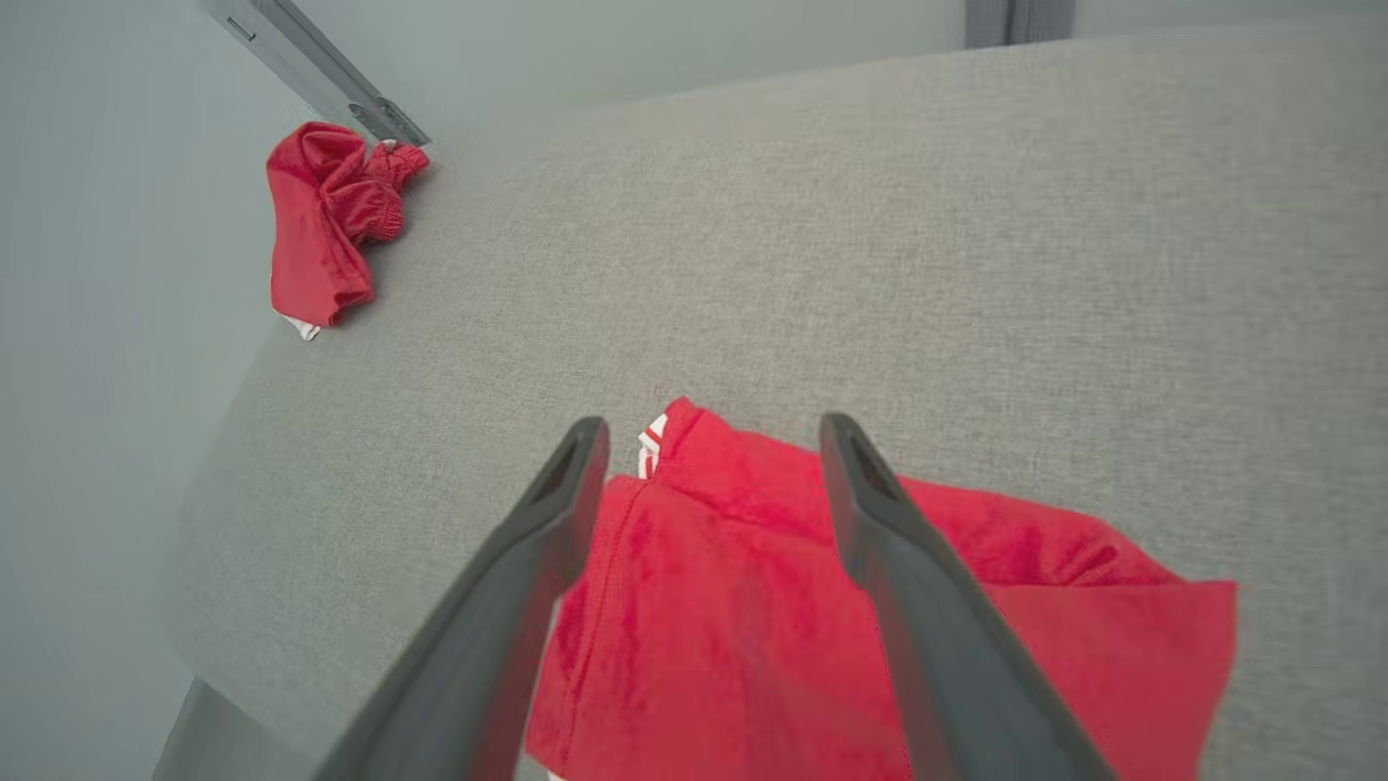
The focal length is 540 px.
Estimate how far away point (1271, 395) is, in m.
0.18
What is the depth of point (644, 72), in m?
0.78
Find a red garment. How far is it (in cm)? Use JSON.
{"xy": [334, 188], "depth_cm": 40.8}
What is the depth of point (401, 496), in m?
0.33
